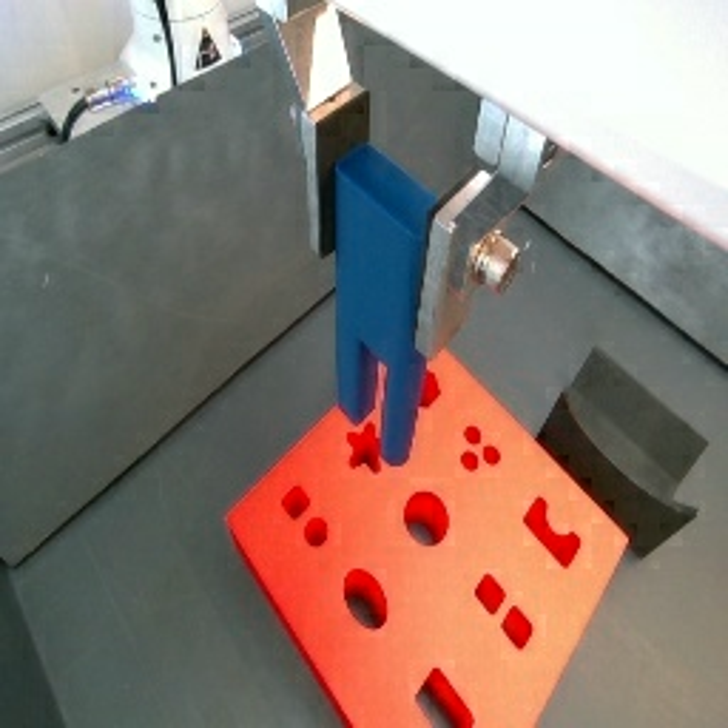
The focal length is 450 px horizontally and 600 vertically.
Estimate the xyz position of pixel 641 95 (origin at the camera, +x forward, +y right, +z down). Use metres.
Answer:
(0.062, 0.040, -0.029)

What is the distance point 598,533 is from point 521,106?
1.167ft

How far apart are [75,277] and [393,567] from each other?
1.048 ft

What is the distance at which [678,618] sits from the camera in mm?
377

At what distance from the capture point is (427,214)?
0.397 feet

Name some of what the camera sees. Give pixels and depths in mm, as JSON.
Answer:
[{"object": "flat red block", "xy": [427, 612], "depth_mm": 322}]

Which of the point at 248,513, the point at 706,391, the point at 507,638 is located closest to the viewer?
the point at 507,638

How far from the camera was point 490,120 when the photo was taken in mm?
109

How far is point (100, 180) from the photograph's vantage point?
0.38 m

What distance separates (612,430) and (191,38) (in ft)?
2.02

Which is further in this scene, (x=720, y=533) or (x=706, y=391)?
(x=706, y=391)

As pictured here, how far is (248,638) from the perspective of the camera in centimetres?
35.5

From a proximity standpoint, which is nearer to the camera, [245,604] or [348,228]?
[348,228]

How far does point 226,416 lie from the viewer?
0.45m

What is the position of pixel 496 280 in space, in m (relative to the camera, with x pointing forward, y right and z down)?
(0.119, 0.038, -0.017)

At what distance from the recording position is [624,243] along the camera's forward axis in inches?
21.11

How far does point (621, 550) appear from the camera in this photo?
1.151 feet

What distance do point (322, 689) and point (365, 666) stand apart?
0.166 ft
